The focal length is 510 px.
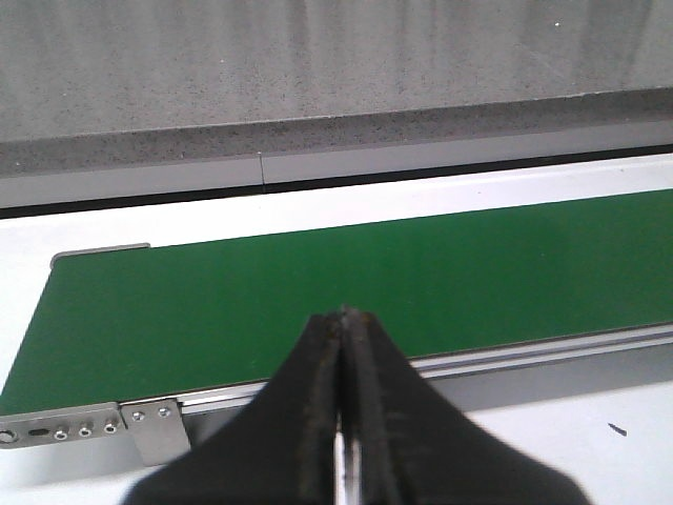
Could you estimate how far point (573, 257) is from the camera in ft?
1.356

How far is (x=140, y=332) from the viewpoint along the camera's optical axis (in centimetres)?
36.3

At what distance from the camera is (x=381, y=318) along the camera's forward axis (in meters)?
0.369

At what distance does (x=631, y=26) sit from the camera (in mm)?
781

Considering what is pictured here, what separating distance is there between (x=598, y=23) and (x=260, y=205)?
0.598 metres

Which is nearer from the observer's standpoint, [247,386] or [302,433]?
[302,433]

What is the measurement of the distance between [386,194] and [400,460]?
1.820 feet

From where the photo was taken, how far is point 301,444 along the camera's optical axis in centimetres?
6.7

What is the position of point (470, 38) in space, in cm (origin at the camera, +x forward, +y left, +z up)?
(74.9, -19.3, 27.6)

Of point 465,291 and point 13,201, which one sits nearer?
point 465,291

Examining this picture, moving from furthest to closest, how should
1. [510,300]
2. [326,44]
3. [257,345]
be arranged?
[326,44]
[510,300]
[257,345]

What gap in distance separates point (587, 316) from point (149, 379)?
299 millimetres

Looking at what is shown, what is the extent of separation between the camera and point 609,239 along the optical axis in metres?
0.429

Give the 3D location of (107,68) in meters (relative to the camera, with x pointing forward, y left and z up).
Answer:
(0.679, 0.300, 0.209)

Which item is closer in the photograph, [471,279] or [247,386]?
[247,386]

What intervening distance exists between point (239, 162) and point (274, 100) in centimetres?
8.3

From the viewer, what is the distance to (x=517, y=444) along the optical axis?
14.37 inches

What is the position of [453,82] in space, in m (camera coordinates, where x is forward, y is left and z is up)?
(0.627, -0.141, 0.178)

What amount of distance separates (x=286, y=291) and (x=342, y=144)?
0.250 m

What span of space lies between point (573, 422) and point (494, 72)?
43.4cm

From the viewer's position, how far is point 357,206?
59.3 centimetres

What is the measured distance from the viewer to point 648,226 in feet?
1.448

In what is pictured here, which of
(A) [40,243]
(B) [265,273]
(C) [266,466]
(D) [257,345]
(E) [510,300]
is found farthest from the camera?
(A) [40,243]
